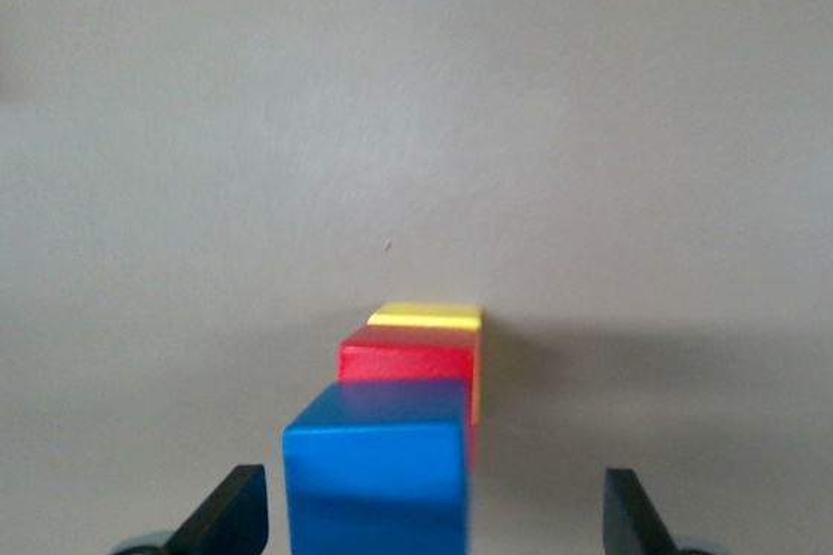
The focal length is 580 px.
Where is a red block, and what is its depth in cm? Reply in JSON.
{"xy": [375, 353], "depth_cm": 20.6}
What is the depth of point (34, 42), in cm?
29.2
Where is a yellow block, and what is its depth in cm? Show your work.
Location: (394, 313)
Endpoints: (376, 312), (481, 318)
Size in the image = √((481 - 376)² + (318 - 312)²) = 105 px
Real size ≈ 5.0 cm
Distance = focal length × real size / size in the image = 580 × 5.0 / 105 = 27.6 cm
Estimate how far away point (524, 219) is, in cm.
29.6
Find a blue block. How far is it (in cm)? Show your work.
Location: (375, 451)
Endpoints: (286, 489), (466, 483)
Size in the image = √((466 - 286)² + (489 - 483)²) = 180 px
Real size ≈ 4.6 cm
Distance = focal length × real size / size in the image = 580 × 4.6 / 180 = 14.8 cm
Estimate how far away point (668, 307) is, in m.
0.299
